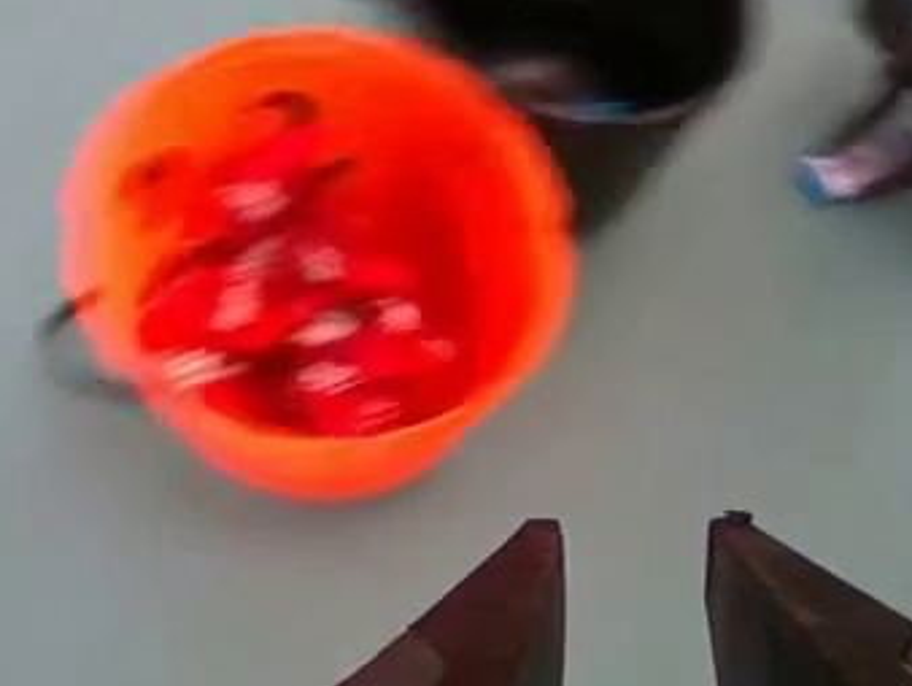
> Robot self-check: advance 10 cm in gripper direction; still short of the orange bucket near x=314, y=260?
yep
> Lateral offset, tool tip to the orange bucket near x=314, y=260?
12.1 cm to the left
